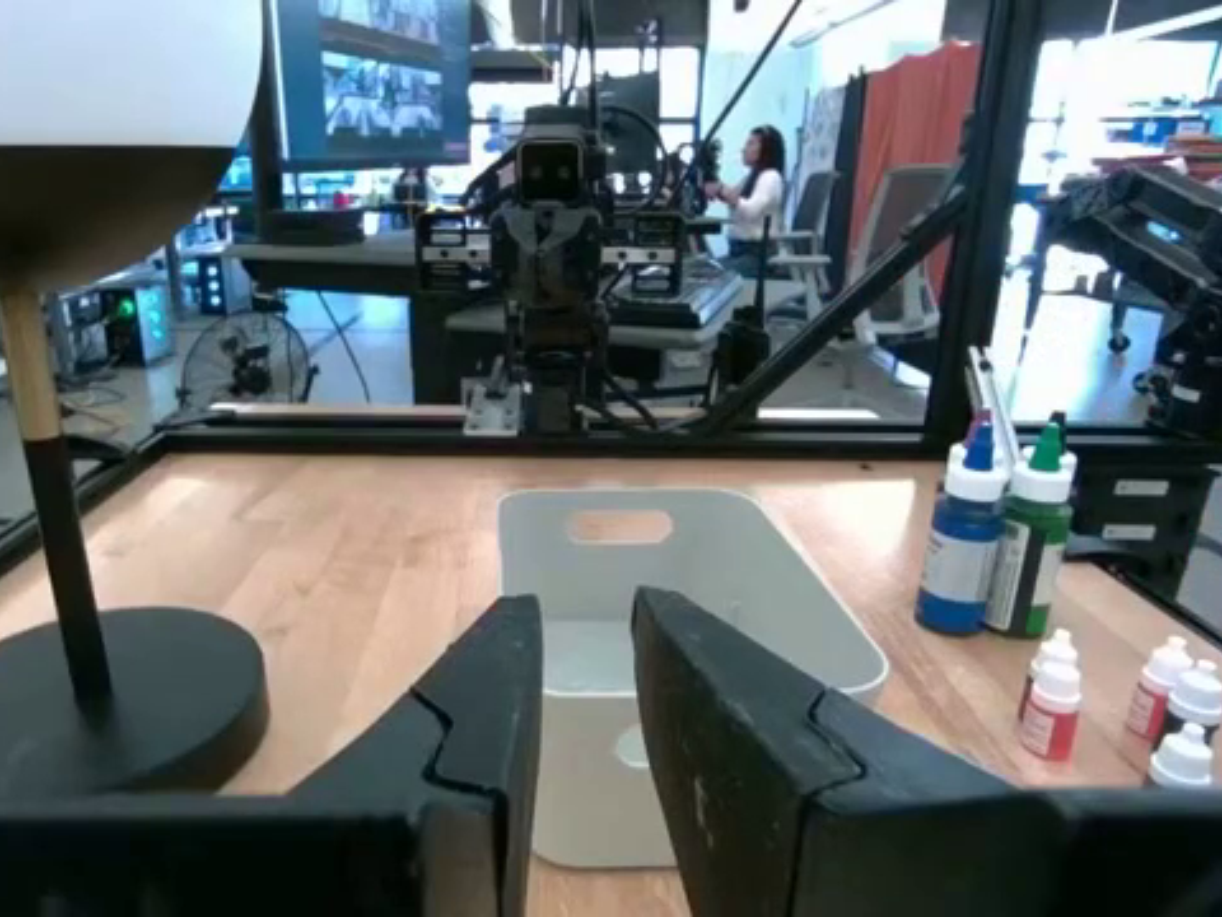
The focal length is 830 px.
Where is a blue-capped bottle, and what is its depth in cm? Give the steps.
Position in the image: (963, 543)
Opposite edges: (946, 633), (986, 423)
Size in pixels = √((986 − 946)² + (633 − 423)²) = 214 px
Real size ≈ 11.6 cm
Depth = focal length × real size ÷ size in pixels = 830 × 11.6 ÷ 214 = 45.0 cm
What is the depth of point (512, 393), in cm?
82.4
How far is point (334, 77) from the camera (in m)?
1.252
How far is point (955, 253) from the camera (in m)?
0.685
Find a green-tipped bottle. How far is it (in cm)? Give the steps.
Position in the image: (1042, 482)
Opposite edges: (1017, 634), (1052, 423)
Size in pixels = √((1052 − 1017)² + (634 − 423)²) = 214 px
Real size ≈ 11.5 cm
Depth = focal length × real size ÷ size in pixels = 830 × 11.5 ÷ 214 = 44.6 cm
